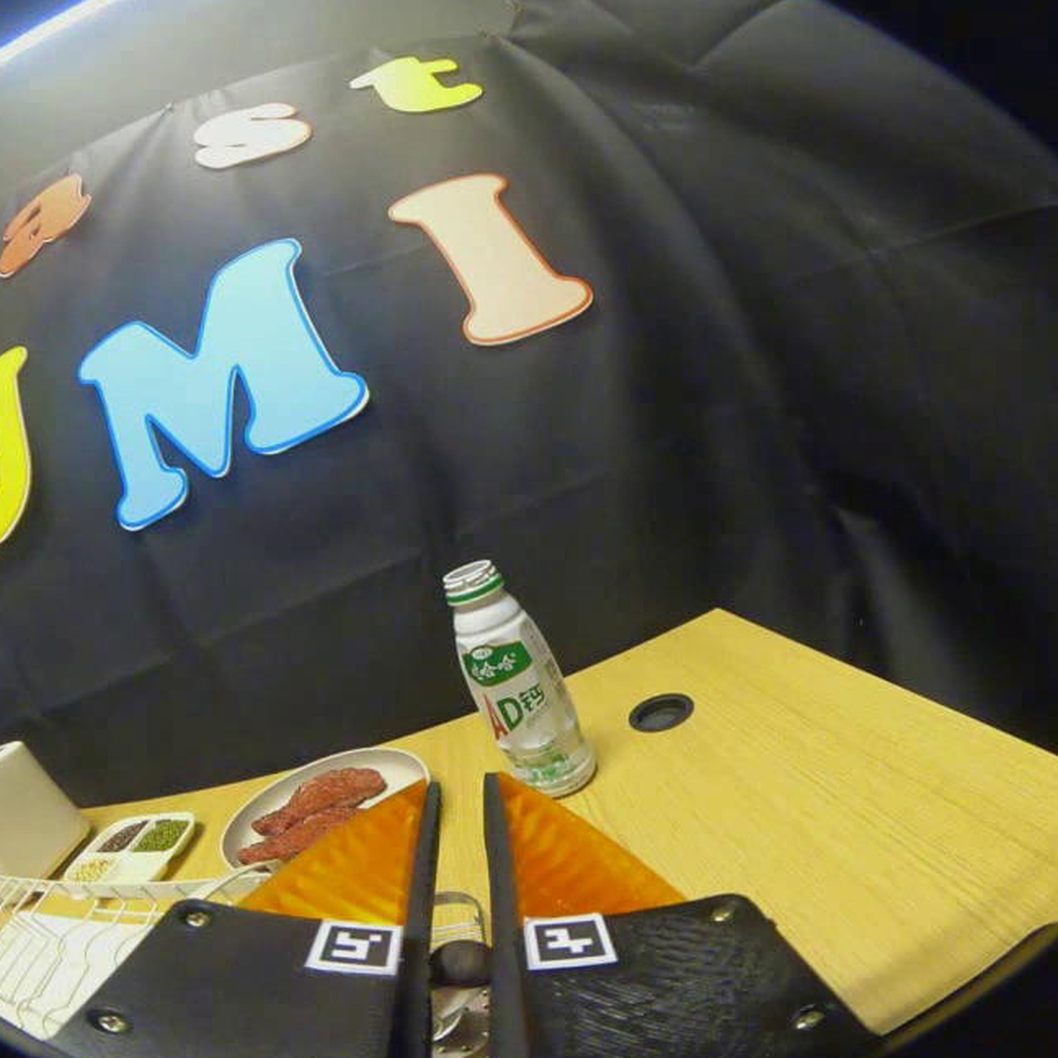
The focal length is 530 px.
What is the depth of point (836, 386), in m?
0.47
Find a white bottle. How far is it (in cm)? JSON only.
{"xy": [524, 684], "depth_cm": 32.1}
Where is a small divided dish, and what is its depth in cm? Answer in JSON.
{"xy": [133, 843], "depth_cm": 42.1}
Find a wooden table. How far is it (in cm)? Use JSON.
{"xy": [871, 841], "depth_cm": 17.7}
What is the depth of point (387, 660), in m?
0.60
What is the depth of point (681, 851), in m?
0.24
